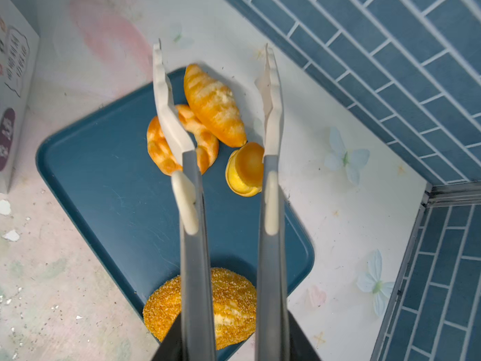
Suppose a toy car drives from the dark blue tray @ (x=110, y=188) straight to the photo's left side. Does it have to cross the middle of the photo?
No
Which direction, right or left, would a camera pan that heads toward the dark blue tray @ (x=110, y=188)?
Left
